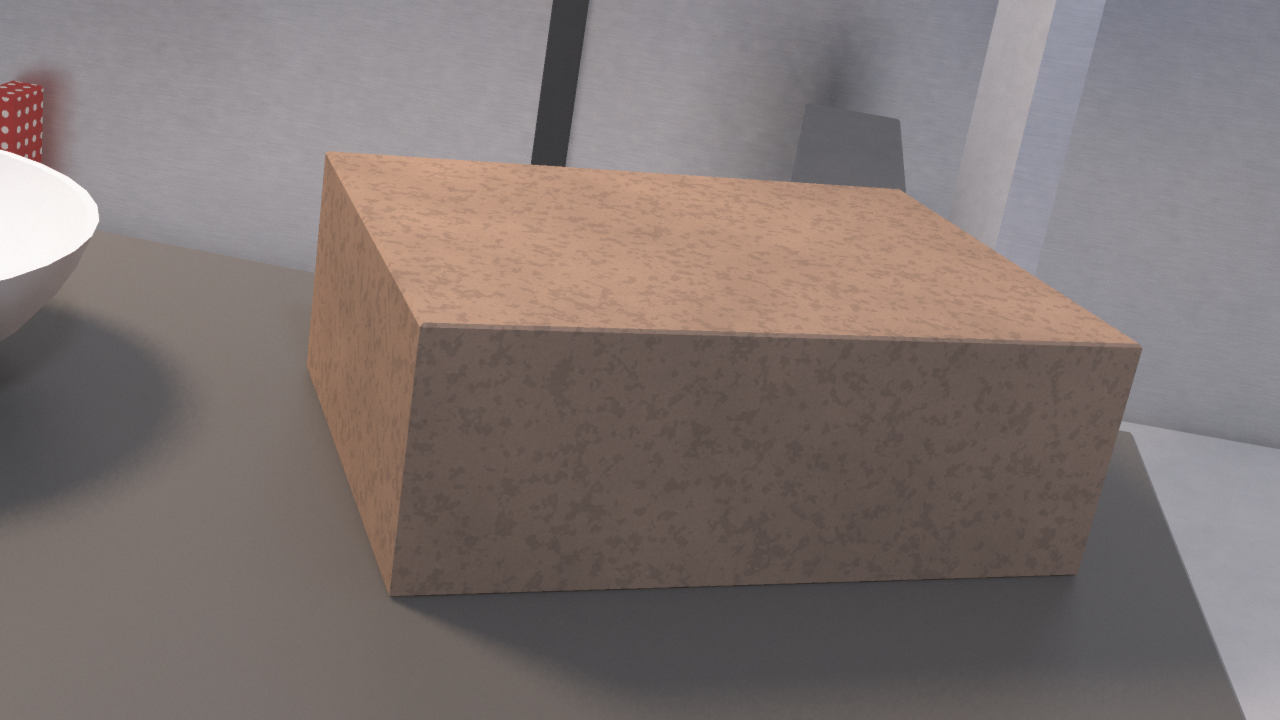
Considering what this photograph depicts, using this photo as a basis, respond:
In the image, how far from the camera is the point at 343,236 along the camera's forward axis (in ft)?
1.422

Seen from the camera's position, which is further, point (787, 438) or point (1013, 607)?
point (1013, 607)

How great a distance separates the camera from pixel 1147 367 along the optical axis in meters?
2.614

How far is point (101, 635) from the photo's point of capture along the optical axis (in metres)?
0.338

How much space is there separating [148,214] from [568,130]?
2.393ft

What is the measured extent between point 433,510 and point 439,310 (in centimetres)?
4.6

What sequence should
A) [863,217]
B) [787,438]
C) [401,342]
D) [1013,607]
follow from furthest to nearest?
1. [863,217]
2. [1013,607]
3. [787,438]
4. [401,342]

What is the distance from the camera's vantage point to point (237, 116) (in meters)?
2.605

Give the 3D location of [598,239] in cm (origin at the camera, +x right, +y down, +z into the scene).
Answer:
(-1.1, -3.2, 42.3)

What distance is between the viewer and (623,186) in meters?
0.477

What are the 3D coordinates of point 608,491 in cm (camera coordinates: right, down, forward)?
(-0.7, 3.1, 37.7)

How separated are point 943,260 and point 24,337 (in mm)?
270

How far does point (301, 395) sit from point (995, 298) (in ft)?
0.654

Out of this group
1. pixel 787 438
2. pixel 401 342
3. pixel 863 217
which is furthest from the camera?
pixel 863 217

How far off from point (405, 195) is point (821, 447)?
13.3cm

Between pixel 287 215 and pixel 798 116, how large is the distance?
2.805 ft

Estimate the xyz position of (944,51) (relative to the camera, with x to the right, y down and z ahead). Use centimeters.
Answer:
(46.8, -47.4, 246.8)

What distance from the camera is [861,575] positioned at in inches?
16.22

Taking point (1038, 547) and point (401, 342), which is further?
point (1038, 547)

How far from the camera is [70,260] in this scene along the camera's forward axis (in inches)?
16.67

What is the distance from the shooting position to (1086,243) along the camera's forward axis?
2552 millimetres

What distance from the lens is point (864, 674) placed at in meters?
0.372

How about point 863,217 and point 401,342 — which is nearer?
point 401,342
